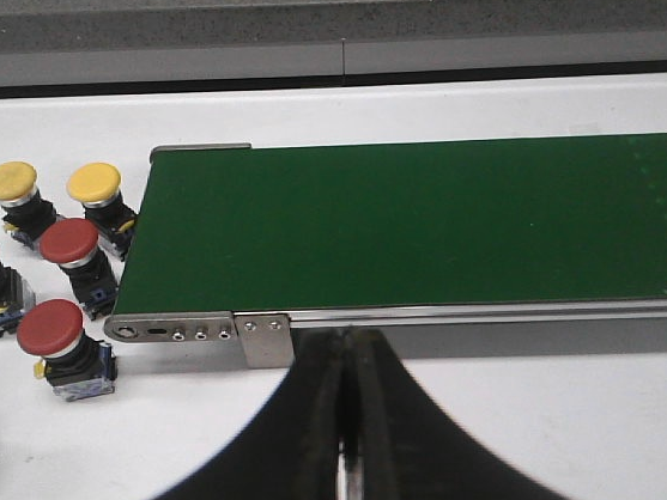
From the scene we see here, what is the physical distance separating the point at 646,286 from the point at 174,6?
45.1 centimetres

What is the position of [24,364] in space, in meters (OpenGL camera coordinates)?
(-0.221, -0.082, -0.428)

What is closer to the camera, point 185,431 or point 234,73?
point 185,431

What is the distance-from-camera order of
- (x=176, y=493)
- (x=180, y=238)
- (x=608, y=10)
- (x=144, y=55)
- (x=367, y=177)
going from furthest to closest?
(x=144, y=55) → (x=608, y=10) → (x=367, y=177) → (x=180, y=238) → (x=176, y=493)

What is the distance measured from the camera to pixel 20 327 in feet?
1.180

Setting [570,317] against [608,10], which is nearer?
[570,317]

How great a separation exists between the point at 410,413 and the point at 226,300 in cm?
29.8

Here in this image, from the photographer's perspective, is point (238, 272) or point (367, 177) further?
point (367, 177)

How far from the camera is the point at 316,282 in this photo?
1.239 feet

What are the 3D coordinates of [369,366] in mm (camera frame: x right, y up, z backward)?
(6, -20, -101)

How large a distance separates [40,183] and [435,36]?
39.5cm

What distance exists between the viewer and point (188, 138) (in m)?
0.570

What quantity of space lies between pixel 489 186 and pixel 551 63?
0.252 meters

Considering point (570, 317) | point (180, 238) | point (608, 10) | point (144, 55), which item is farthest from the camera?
point (144, 55)

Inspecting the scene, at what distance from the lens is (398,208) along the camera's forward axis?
0.414m

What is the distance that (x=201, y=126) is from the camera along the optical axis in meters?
0.581

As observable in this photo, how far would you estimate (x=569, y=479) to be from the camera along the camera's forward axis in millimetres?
365

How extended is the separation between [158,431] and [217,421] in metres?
0.038

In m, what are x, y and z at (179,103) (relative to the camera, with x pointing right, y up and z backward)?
(-0.158, 0.151, -0.603)

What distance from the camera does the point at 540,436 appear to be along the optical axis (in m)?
0.382

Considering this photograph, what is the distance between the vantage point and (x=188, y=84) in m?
0.615

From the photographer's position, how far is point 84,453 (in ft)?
1.272

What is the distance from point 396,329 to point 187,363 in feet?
0.502
